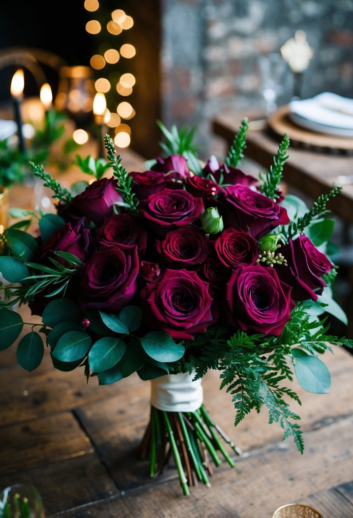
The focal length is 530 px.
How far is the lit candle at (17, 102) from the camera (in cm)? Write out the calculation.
Opposite edges: (18, 69), (20, 151)
Real size: about 22.6 cm
Size in the image = sqrt((20 - 18)^2 + (151 - 69)^2) = 82 px
Depth = focal length * real size / size in the image = 530 * 22.6 / 82 = 146.1 cm
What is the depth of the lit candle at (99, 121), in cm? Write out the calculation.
Opposite edges: (100, 92), (99, 157)
Real size: about 17.1 cm
Size in the image = sqrt((100 - 99)^2 + (157 - 92)^2) = 65 px
Depth = focal length * real size / size in the image = 530 * 17.1 / 65 = 139.4 cm
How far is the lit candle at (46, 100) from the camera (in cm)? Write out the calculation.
Opposite edges: (44, 83), (44, 113)
Real size: about 9.5 cm
Size in the image = 113 - 83 = 30 px
Depth = focal length * real size / size in the image = 530 * 9.5 / 30 = 167.8 cm
